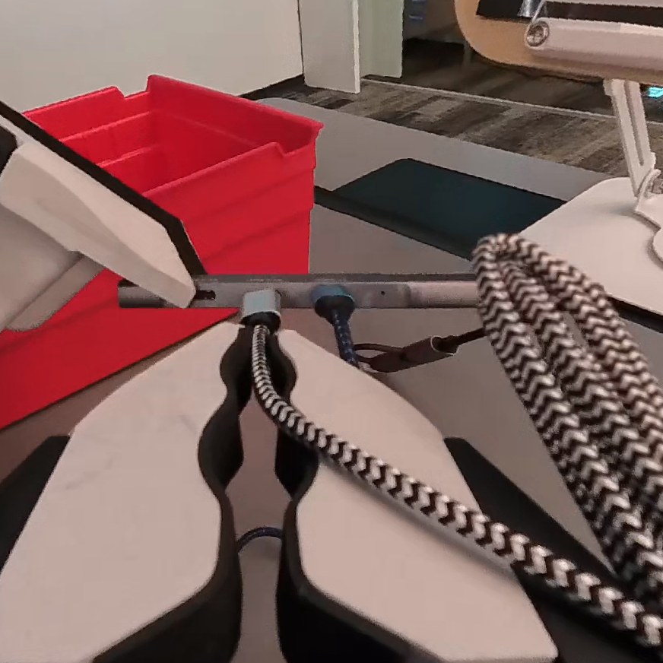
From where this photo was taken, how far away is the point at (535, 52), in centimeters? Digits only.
34.5
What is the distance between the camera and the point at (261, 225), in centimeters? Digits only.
36.8
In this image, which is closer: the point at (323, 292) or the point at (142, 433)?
point at (142, 433)
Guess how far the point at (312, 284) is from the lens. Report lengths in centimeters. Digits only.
16.8
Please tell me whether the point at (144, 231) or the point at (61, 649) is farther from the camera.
point at (144, 231)
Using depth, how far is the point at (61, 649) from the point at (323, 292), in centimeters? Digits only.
11.8
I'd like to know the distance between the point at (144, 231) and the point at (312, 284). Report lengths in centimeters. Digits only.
4.7
